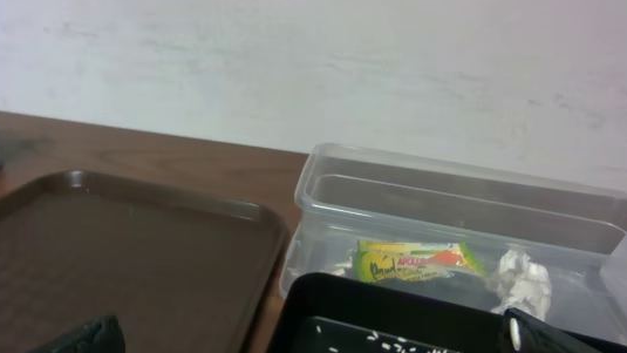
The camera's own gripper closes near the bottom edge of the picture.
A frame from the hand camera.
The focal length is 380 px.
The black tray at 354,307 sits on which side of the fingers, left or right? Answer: right
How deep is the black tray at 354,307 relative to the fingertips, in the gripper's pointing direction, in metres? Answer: 0.177
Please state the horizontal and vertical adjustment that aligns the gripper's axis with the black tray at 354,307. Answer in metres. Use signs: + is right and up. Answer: 0.041, -0.134
